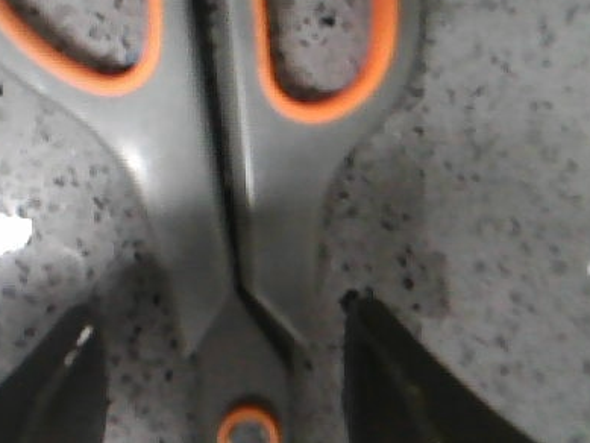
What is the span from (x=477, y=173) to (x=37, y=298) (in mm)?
86

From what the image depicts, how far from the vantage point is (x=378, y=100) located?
0.126 metres

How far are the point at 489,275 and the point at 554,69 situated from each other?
1.63 inches

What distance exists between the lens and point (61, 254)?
134 mm

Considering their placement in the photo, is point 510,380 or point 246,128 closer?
point 246,128

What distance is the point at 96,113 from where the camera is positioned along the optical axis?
0.120 m

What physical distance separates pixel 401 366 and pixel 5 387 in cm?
4.8

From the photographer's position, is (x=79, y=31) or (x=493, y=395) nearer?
(x=79, y=31)

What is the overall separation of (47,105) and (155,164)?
0.080 ft

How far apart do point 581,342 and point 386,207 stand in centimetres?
4.8

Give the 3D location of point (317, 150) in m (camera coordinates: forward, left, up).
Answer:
(0.129, -0.004, 0.012)

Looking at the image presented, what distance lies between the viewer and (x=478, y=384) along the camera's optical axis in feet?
0.502

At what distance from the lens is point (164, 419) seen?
0.143m

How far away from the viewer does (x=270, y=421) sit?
13.4 centimetres

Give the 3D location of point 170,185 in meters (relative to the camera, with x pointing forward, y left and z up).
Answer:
(0.126, 0.021, 0.006)

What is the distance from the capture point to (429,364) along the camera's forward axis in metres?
0.095

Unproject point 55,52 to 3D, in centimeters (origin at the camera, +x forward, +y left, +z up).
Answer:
(11.9, 4.0, 2.8)

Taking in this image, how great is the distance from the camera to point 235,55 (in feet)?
0.401

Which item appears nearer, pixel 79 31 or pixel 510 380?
pixel 79 31

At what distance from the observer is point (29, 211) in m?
0.132
